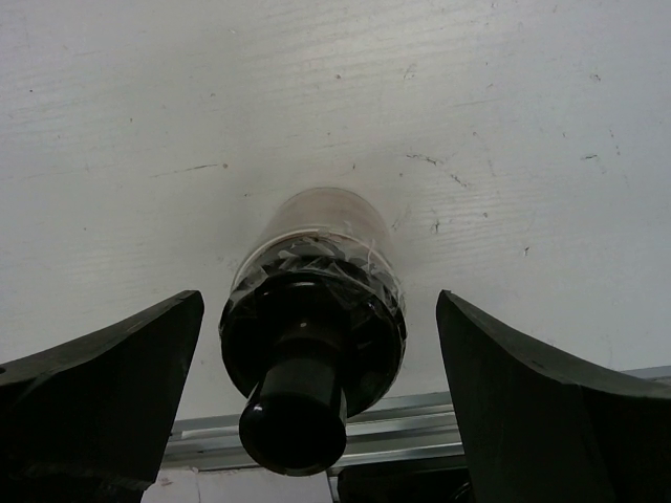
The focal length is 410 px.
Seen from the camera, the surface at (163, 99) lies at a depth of 20 centimetres.
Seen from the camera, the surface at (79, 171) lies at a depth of 22 centimetres.
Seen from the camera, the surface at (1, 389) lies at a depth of 7 centimetres.
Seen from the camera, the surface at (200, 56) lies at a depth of 20 centimetres.
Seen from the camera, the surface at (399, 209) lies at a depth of 22 centimetres.
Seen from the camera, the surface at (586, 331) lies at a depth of 23 centimetres.
